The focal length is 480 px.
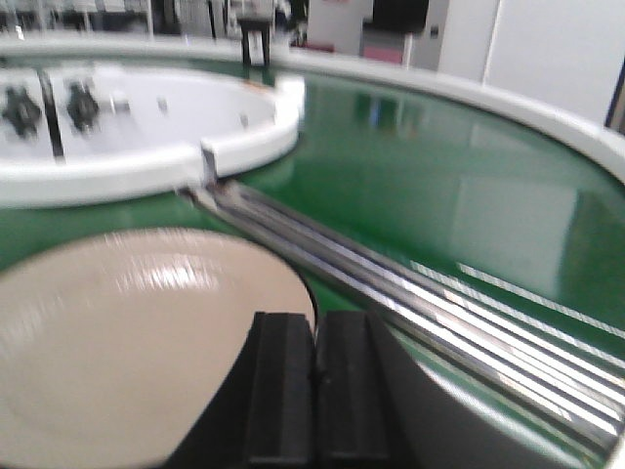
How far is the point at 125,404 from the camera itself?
0.891 ft

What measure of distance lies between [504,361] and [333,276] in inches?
6.41

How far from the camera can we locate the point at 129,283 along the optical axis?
36.1 centimetres

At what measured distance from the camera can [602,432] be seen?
0.997 ft

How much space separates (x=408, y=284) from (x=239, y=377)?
368 millimetres

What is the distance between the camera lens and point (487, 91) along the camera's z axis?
43.99 inches

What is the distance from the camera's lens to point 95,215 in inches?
20.60

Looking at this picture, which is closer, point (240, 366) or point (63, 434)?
point (240, 366)

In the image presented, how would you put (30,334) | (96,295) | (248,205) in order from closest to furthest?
(30,334) < (96,295) < (248,205)

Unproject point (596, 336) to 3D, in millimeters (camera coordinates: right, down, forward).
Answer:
(226, 91, 388)

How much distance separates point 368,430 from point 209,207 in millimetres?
515

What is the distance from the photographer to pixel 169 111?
1051mm

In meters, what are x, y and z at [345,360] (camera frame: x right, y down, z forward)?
(0.007, 0.027, 0.095)

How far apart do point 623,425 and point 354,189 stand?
1.321 feet

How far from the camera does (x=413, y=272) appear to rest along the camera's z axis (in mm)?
464

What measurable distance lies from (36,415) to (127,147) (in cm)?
88.6

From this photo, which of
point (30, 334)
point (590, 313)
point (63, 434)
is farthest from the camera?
point (590, 313)

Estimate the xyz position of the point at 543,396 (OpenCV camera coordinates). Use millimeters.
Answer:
(156, 117, 328)

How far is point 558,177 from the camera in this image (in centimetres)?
72.4

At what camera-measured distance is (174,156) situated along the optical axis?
59.5 centimetres

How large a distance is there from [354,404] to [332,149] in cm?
72.1

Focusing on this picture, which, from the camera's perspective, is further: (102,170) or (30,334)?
(102,170)

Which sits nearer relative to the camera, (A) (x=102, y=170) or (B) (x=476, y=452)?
(B) (x=476, y=452)
